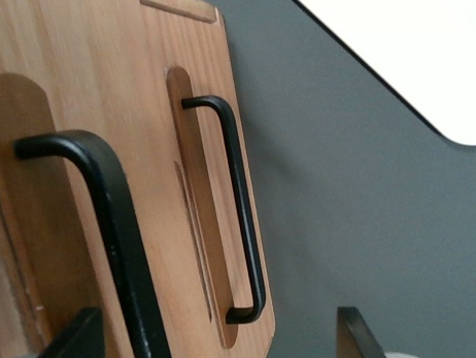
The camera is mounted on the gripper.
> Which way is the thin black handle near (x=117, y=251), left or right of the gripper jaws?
left
